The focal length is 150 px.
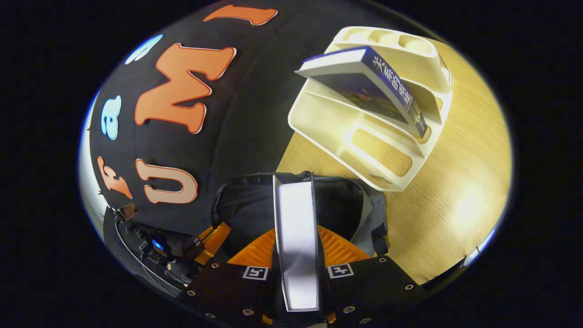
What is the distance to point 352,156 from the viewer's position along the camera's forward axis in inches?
13.35

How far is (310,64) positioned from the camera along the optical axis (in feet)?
0.550

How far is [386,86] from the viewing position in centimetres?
11.5

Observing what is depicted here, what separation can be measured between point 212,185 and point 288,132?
0.437m

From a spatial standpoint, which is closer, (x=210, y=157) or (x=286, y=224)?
(x=286, y=224)

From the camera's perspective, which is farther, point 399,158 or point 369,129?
point 369,129

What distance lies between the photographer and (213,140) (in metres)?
0.485

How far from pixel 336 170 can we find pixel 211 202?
0.583 metres

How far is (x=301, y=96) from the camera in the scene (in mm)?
262

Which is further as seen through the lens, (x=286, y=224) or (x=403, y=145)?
(x=403, y=145)

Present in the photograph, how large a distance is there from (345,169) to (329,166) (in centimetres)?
6.1

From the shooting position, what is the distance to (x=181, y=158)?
17.45 inches

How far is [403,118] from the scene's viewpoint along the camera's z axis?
17.4cm

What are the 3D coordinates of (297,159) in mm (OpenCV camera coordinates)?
(20, -40, 600)

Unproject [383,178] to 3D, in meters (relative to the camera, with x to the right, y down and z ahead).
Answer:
(0.180, 0.025, 0.246)

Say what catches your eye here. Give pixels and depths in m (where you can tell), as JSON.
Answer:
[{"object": "table", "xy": [455, 191]}, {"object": "schoolbag", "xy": [346, 200]}, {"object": "white-bordered book", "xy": [296, 237], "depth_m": 0.114}]

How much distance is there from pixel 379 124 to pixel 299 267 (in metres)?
0.355

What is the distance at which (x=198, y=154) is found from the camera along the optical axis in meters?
0.482
